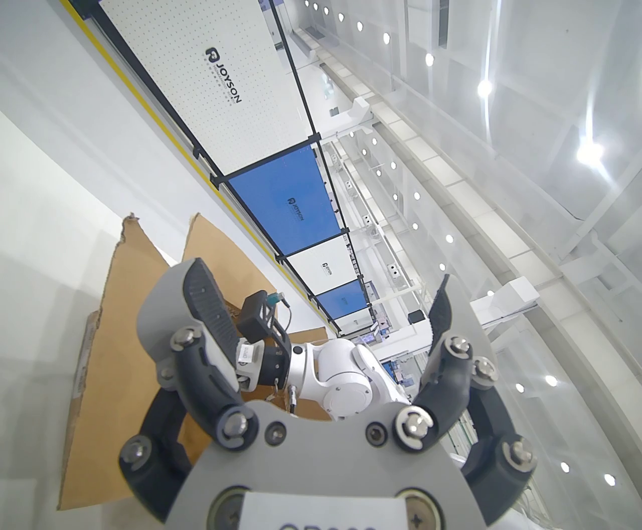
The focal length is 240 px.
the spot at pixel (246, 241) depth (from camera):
2705 millimeters.
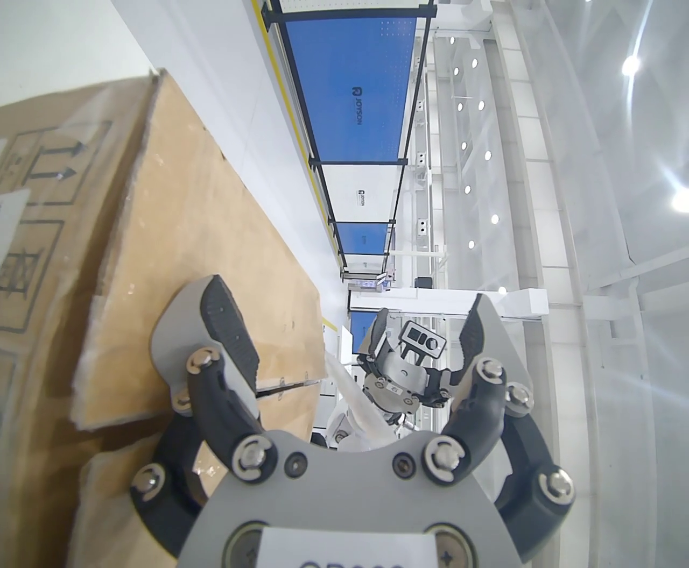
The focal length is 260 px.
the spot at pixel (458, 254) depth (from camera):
6476 millimeters.
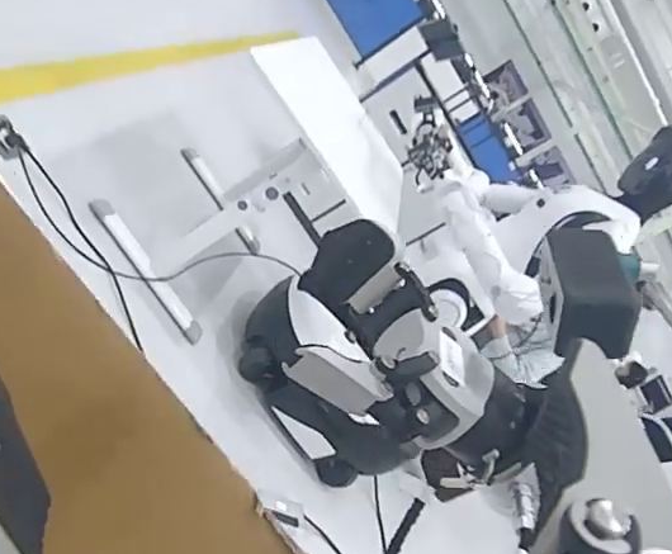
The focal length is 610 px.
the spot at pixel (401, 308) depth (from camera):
368 millimeters.
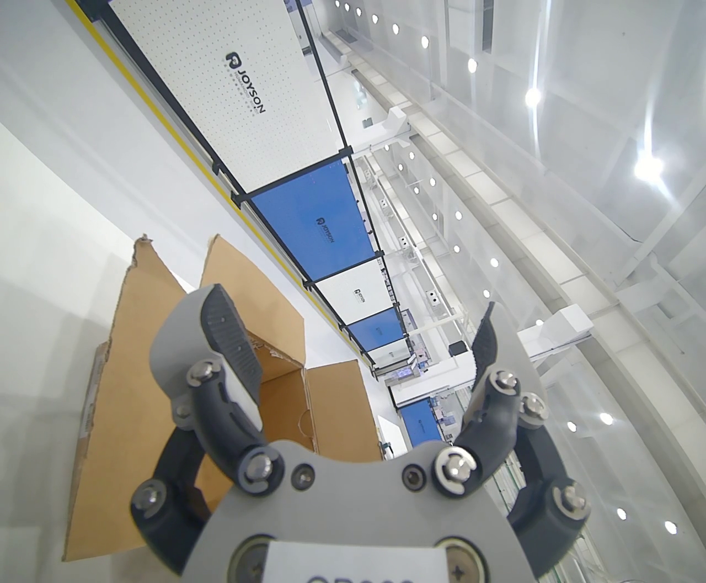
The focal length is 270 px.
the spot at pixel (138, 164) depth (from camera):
1348 millimeters.
